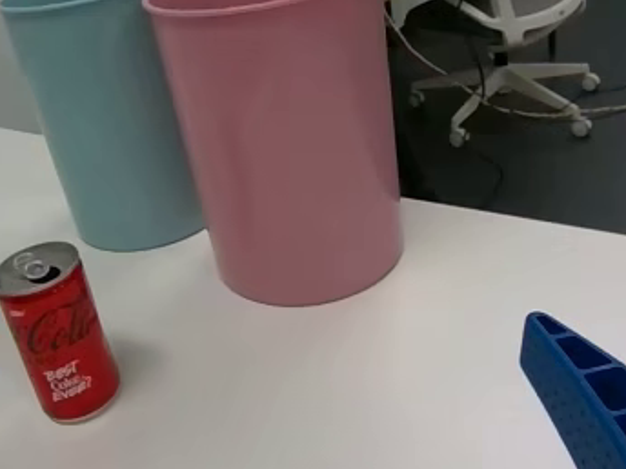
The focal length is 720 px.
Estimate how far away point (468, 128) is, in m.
2.62
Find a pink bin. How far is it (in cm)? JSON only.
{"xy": [282, 95], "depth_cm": 44.0}
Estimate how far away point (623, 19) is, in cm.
336.1
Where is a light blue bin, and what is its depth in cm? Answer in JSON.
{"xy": [95, 71], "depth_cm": 54.8}
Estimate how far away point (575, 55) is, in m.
3.07
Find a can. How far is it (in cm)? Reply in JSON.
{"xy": [50, 306], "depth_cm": 40.9}
